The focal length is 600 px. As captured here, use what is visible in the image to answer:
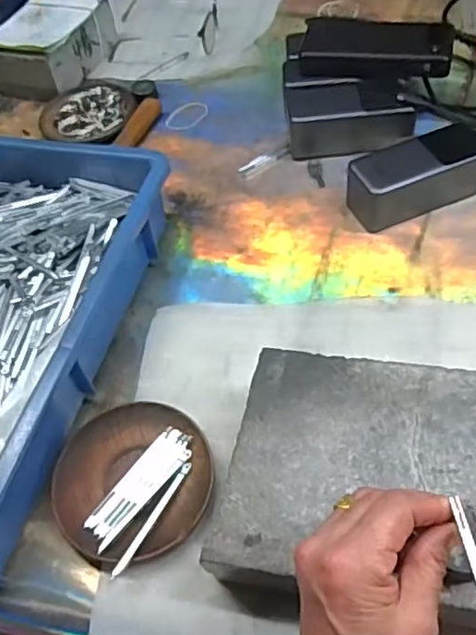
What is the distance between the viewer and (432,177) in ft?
1.745

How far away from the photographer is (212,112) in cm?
69.7

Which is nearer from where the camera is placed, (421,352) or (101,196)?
(421,352)

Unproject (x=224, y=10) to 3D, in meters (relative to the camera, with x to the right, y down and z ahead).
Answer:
(-0.018, -0.427, 0.846)

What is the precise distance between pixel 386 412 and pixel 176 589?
18.2 cm

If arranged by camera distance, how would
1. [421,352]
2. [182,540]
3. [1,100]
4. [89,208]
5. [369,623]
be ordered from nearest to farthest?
[369,623] < [182,540] < [421,352] < [89,208] < [1,100]

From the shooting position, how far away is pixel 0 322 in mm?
510

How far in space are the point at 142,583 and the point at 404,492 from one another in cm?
20.8

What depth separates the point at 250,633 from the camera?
370 mm

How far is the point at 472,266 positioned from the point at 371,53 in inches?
9.91

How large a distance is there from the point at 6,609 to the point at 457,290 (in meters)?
0.423

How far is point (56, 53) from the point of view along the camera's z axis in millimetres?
715

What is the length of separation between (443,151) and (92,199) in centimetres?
32.8

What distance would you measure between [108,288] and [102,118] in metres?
0.311

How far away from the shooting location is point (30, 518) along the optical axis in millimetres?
431

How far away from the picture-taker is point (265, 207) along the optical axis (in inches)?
23.44

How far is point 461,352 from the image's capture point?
1.547 feet

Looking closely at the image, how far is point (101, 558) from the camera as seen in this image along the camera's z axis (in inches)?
15.62

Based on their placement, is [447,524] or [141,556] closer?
[447,524]

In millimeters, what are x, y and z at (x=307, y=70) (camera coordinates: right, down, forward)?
(73, -257, 628)

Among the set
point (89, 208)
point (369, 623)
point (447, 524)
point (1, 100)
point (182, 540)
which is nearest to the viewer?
point (369, 623)

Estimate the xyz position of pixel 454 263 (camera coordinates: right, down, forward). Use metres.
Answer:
(0.193, -0.048, 0.527)

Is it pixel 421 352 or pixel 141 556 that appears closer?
pixel 141 556
